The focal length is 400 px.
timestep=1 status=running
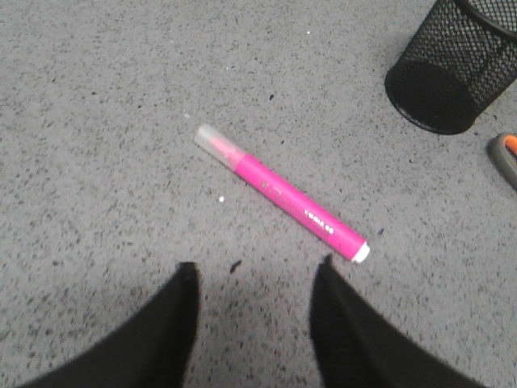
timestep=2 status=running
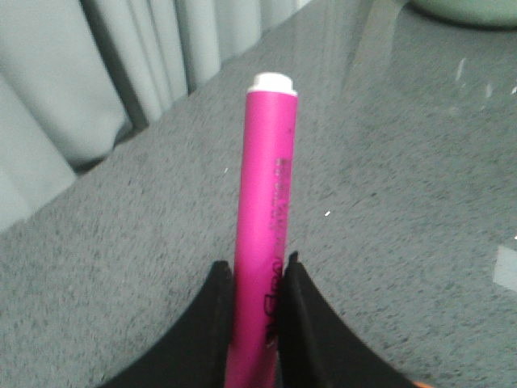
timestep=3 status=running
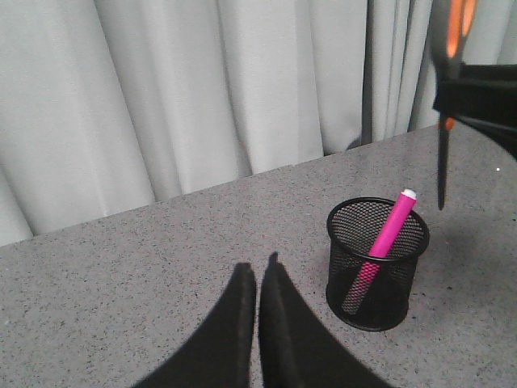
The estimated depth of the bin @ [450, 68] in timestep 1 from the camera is 28.6 cm.
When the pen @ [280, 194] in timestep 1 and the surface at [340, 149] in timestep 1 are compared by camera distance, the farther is the surface at [340, 149] in timestep 1.
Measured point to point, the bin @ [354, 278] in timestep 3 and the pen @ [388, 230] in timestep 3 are 5.3 cm apart.
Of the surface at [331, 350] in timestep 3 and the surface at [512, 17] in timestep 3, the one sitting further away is the surface at [512, 17] in timestep 3.
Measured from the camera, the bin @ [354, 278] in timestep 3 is 35.9 cm away.
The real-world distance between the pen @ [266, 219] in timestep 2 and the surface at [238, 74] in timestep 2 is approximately 45.3 cm.
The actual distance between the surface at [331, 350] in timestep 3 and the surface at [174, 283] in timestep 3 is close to 39.6 cm.
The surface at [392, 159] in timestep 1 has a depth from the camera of 29.9 cm.
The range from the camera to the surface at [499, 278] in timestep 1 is 26.4 cm.
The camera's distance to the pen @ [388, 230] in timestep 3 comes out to 36.6 cm.
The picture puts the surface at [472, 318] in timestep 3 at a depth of 38.9 cm.
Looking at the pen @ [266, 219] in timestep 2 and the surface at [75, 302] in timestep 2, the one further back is the surface at [75, 302] in timestep 2.
